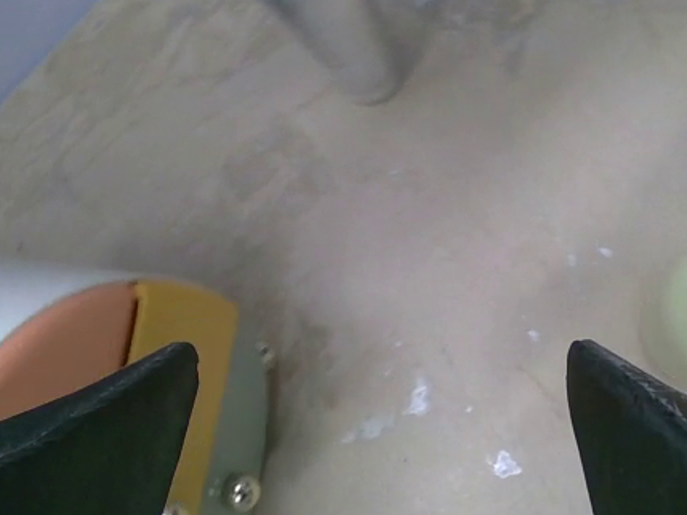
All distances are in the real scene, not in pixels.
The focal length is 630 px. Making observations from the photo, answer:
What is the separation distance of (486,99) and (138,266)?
0.299 meters

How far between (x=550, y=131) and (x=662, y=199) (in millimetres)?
87

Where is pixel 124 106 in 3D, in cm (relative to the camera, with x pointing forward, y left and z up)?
(54.7, 18.4, 12.8)

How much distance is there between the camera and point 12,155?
1.904 ft

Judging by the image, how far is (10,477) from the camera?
84 millimetres

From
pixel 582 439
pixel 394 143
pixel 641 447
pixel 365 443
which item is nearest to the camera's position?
pixel 641 447

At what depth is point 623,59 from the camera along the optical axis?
16.01 inches

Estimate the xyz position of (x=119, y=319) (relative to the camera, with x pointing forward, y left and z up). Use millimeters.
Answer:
(287, 98, -27)

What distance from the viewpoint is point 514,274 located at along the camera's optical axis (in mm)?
408

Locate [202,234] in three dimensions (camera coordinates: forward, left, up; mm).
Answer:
(498, 108, 18)

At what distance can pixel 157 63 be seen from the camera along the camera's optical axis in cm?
54.4

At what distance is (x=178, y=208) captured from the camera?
0.510m

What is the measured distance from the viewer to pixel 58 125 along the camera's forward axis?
568 millimetres

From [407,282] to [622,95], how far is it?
0.640 feet

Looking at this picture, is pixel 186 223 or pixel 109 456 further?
pixel 186 223

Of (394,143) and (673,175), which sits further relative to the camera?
(394,143)

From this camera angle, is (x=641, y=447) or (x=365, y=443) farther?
(x=365, y=443)

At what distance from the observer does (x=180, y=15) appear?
544 millimetres

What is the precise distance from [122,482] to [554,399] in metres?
0.326

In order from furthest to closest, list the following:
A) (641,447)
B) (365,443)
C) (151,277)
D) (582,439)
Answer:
(365,443) > (151,277) > (582,439) > (641,447)

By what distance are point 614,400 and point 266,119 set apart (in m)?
0.423

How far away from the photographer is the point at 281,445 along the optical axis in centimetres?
44.5

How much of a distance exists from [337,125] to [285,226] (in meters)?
0.085
